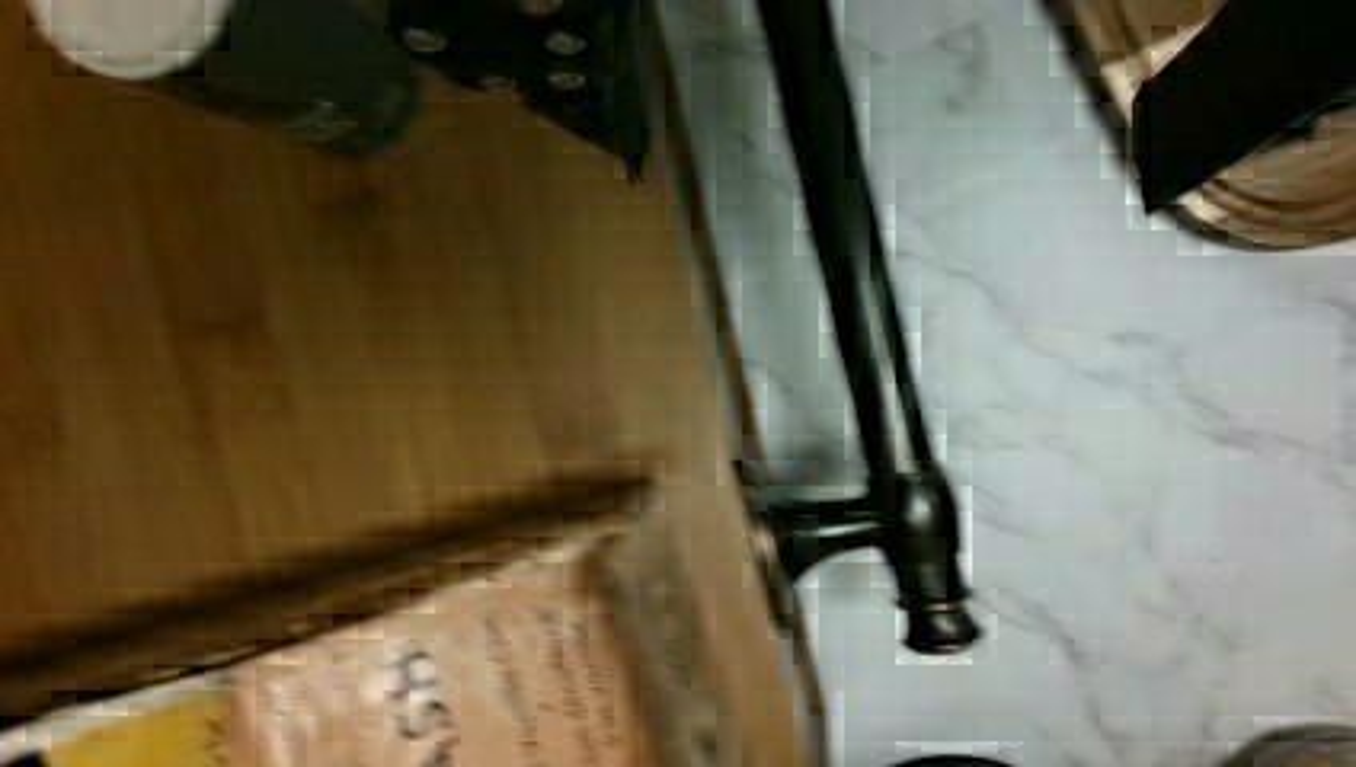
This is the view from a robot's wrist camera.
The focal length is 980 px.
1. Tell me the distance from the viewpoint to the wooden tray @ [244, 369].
10.8 in or so.
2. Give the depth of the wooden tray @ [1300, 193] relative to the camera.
Estimated at 13.6 in.
